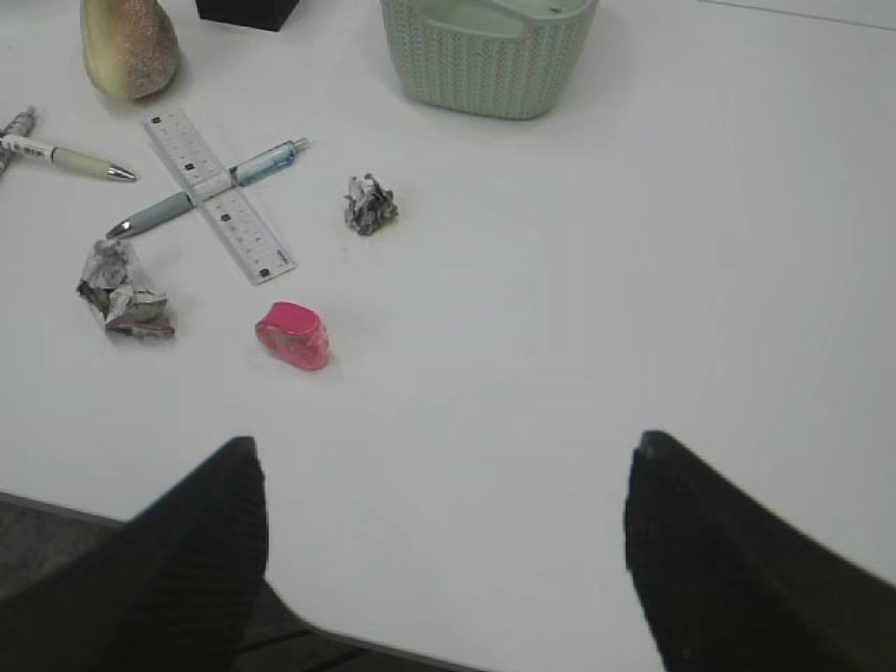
**In tool terms, how much left/right and up/down until the tool tip points at the basket @ x=483, y=55? Measure in centimetres.**
Right 3.5 centimetres, then up 3.6 centimetres.

**Moving forward 38 centimetres along where it's aimed, does the hand stay short of the pink sharpener @ x=291, y=333? Write 1 for yes and 0 for no.**
0

**how far do I still have to push forward to be even with the basket @ x=483, y=55
Measure in centimetres.**
40.3 centimetres.

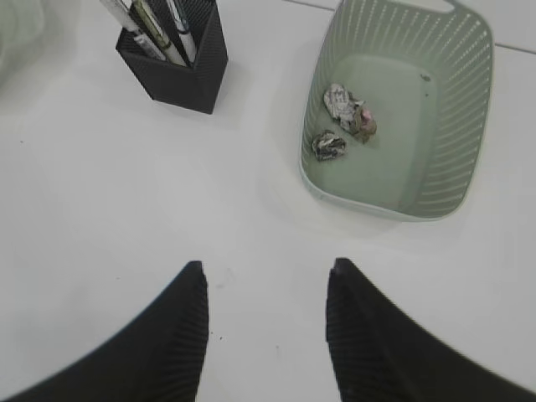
**Moving forward 70 centimetres along where it's aimed, does the hand stay short of the green basket @ x=469, y=93? Write 1 for yes and 0 for no.**
0

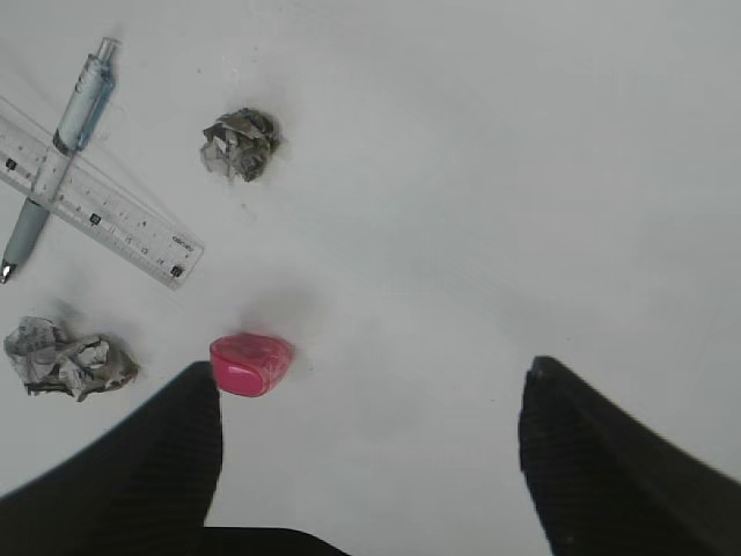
**Moving forward 7.9 centimetres along where it's aimed, does the hand stay short of the pink pencil sharpener @ x=249, y=363? Write 1 for yes and 0 for no.**
1

